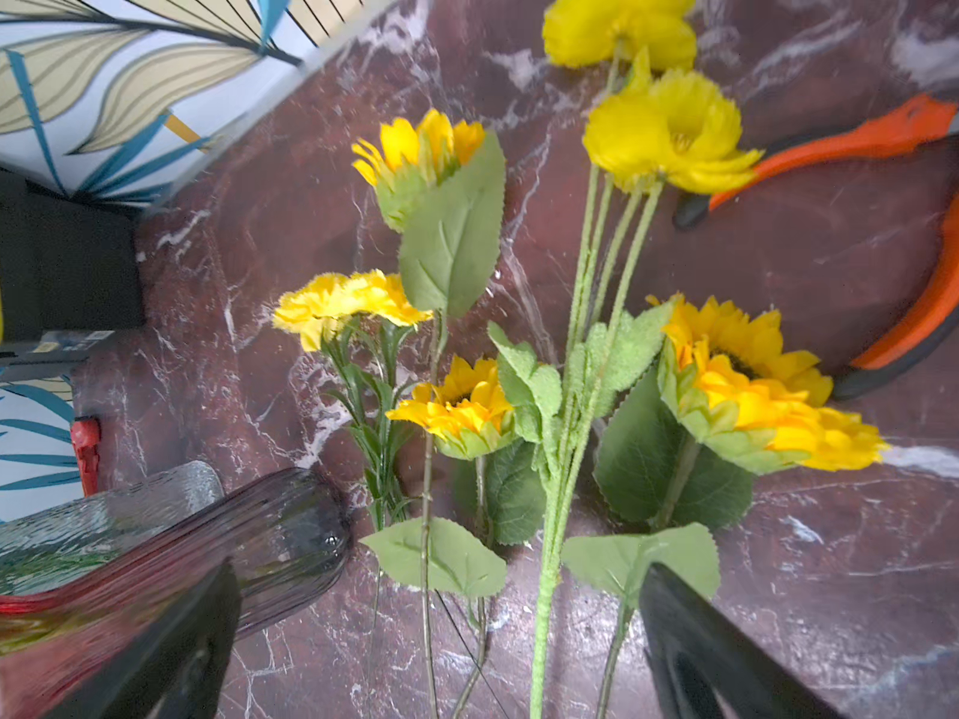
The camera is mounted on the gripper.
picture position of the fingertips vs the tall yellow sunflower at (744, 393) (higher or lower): lower
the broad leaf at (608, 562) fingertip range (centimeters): 14.5
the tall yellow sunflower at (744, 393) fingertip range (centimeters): 12.4
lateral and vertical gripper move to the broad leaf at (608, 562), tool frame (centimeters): right: 8.5; down: 9.0
